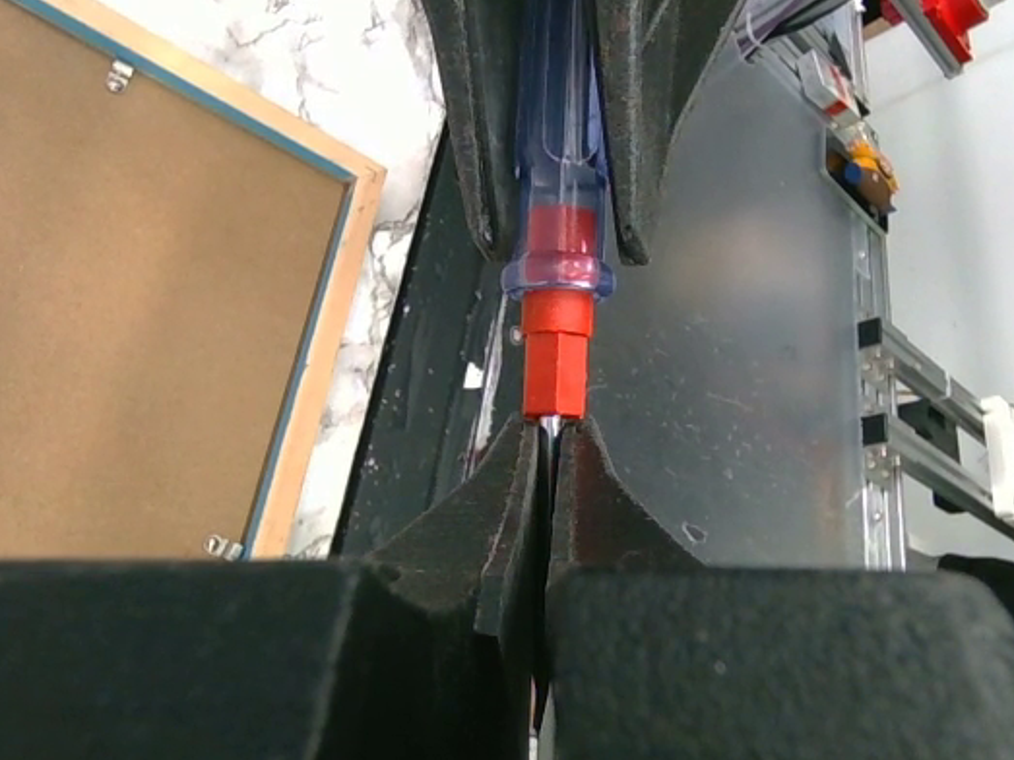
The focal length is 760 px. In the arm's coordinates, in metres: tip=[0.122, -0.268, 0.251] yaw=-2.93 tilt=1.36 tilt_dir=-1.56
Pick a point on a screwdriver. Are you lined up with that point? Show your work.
Screwdriver: at (557, 276)
Going straight down, the gripper lands at: (188, 552)
Error right in the picture ≈ -0.018 m, ignoring height (the point only appears right of the landing spot because of the viewpoint)
Error up in the picture ≈ 0.019 m
Picture right, in the arm's axes = (cos(yaw), sin(yaw)) = (cos(-2.93), sin(-2.93)) = (-0.978, -0.210)
Picture up, in the arm's axes = (-sin(yaw), cos(yaw)) = (0.210, -0.978)
Move = error right · picture right + error up · picture up = -0.018 · (-0.978, -0.210) + 0.019 · (0.210, -0.978) = (0.022, -0.015) m
Target = tip + move = (0.122, -0.268) + (0.022, -0.015) = (0.144, -0.283) m
Distance to move = √(0.022² + (-0.015)²) = 0.027 m
Lined up (within 0.02 m)? 0.027 ≥ 0.02, so no
